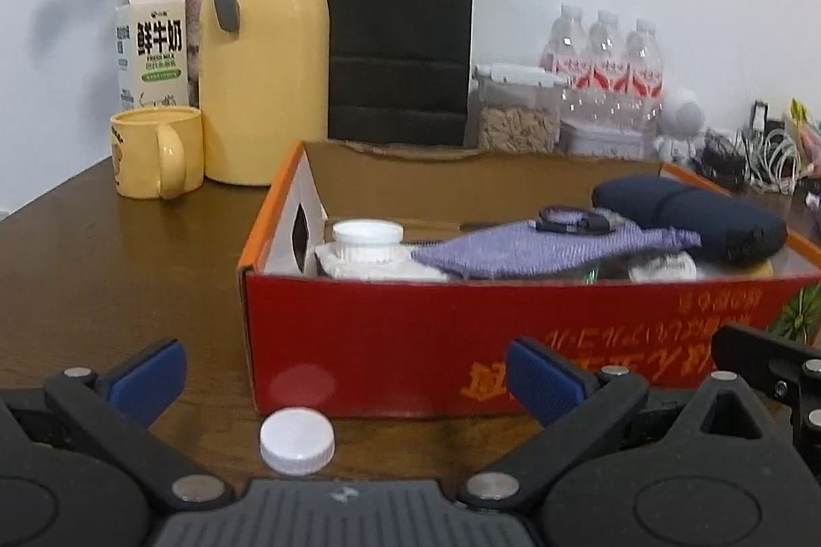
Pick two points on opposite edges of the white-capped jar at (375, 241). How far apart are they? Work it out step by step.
True span ≈ 3.9 cm
Edge pixels: (334, 241), (401, 241)
Span in pixels = 401 − 334 = 67 px
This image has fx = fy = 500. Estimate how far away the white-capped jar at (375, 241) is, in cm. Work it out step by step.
Distance from the camera = focal length × true span / span in pixels = 500 × 3.9 / 67 = 29.1 cm
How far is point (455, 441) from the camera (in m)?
0.194
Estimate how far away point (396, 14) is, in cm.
58.0
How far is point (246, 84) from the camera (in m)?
0.475
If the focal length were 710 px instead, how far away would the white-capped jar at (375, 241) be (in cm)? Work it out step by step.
Distance from the camera = focal length × true span / span in pixels = 710 × 3.9 / 67 = 41.3 cm
